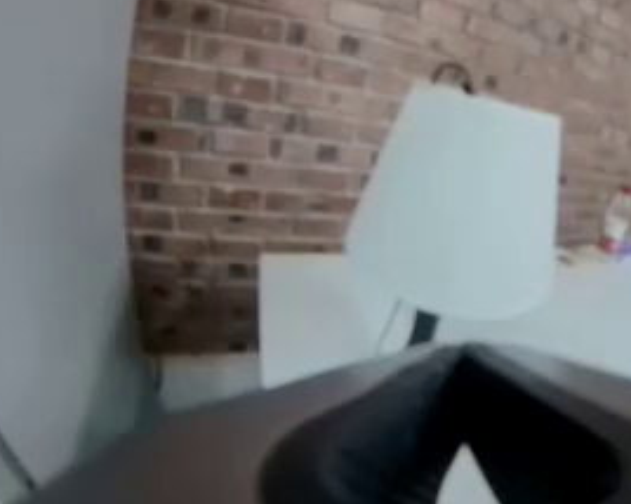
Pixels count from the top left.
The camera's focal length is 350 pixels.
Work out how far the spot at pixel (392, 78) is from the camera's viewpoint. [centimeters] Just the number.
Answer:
68.3
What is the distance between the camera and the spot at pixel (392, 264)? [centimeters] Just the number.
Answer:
29.1
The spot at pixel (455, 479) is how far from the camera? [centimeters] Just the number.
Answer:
33.4
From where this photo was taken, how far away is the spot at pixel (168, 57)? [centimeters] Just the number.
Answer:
62.9
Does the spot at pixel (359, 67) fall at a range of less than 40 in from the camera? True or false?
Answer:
true
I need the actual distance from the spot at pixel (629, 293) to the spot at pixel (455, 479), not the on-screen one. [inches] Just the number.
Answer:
25.7
